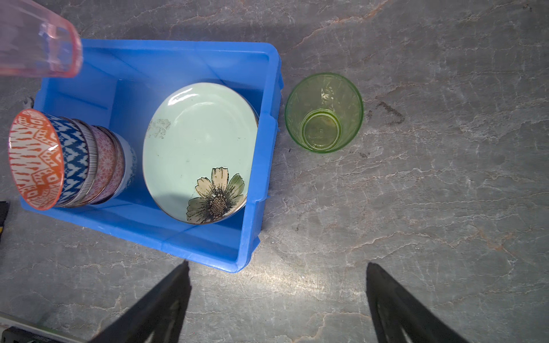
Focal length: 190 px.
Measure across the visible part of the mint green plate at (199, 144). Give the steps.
Physical span ≈ 19.6 cm
Edge pixels: (186, 222), (209, 83)
Span in pixels = √((209 - 186)² + (222 - 83)²) = 141 px
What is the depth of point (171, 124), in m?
0.311
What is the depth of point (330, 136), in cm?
29.2
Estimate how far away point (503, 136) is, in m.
0.249
